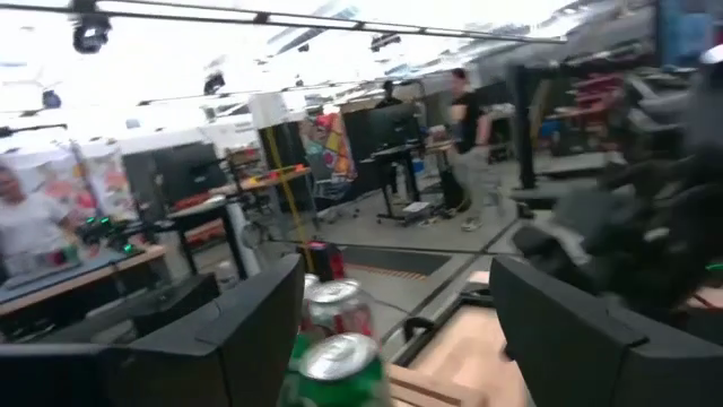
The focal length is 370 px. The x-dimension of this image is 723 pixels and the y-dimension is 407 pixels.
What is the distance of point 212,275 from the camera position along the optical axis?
2625mm

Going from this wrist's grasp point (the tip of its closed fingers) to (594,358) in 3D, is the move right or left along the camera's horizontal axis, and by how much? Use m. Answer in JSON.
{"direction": "right", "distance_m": 0.031}

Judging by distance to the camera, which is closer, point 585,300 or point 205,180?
point 585,300

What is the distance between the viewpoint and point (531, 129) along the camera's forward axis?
1152 millimetres

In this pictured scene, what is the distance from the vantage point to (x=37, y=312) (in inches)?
90.42

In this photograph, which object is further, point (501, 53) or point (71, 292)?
point (501, 53)

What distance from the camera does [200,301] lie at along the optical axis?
7.874 feet

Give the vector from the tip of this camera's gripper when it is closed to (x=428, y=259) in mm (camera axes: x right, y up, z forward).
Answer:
(564, -454, 3182)

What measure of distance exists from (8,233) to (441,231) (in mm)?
3654

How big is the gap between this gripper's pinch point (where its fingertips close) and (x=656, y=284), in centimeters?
21.0

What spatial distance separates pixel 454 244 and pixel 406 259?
501 mm

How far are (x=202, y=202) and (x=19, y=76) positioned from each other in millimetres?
1979

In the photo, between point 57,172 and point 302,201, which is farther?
point 302,201

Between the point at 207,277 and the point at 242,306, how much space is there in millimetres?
2742

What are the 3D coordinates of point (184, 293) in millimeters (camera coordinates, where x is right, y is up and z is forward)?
(-1144, -550, 2313)

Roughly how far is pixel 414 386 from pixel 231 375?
38.7 cm

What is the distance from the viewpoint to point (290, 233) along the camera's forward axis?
4510 millimetres

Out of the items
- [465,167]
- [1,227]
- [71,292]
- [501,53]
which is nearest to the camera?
[71,292]

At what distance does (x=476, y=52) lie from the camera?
488.2cm

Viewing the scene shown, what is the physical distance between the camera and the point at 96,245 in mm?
2756

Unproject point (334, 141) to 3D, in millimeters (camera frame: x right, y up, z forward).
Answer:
(-437, 948, 5365)

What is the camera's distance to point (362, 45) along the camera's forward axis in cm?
489.6

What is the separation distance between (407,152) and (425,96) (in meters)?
1.054

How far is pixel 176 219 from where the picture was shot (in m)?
3.109

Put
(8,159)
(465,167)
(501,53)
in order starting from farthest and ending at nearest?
(501,53)
(465,167)
(8,159)

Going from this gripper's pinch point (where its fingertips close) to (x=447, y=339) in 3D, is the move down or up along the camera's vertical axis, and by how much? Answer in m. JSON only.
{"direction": "down", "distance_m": 0.253}

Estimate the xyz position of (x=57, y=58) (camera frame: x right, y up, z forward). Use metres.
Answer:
(-2.918, 1.407, 3.434)
